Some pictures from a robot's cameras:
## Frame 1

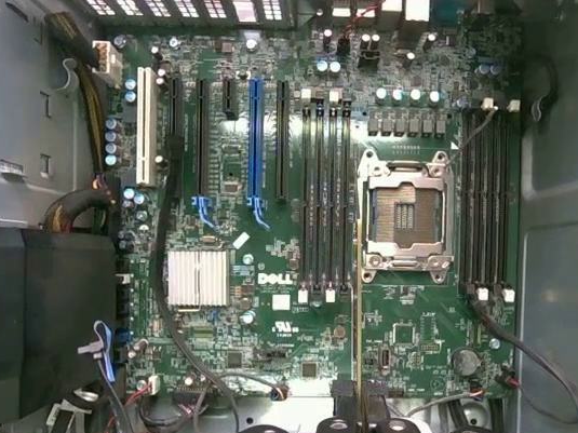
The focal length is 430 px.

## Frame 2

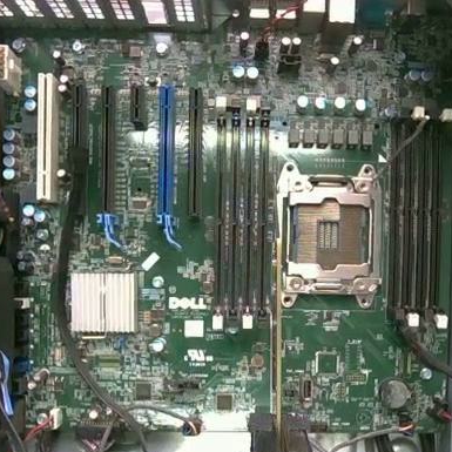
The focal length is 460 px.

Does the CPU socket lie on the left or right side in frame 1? right
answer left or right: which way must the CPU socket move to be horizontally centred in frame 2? left
